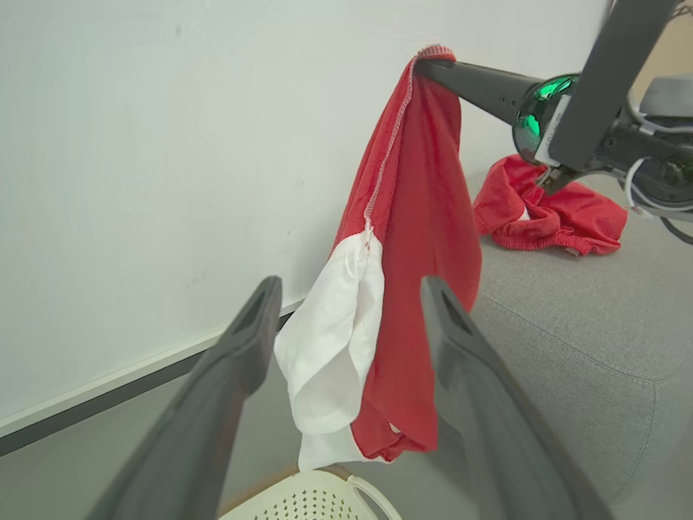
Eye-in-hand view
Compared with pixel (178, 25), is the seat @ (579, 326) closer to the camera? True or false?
true
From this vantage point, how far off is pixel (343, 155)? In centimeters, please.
approx. 76.0 centimeters
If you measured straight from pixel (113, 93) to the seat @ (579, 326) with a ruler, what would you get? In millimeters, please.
approx. 667 millimeters
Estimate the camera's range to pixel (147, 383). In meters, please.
approx. 0.674 meters
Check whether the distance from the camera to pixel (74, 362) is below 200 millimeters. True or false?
false
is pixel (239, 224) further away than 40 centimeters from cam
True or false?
true
